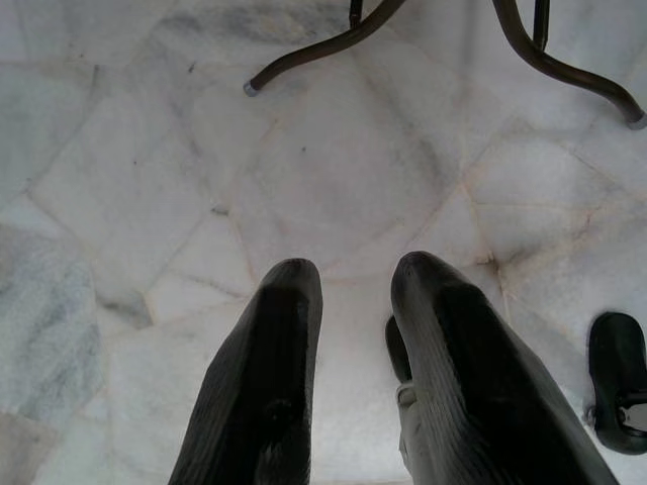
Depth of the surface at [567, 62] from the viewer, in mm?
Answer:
672 millimeters
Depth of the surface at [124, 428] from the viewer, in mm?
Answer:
714 millimeters
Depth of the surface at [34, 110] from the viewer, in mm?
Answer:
845 millimeters
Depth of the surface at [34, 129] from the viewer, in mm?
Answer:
840 millimeters
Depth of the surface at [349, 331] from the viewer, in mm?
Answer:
670 millimeters
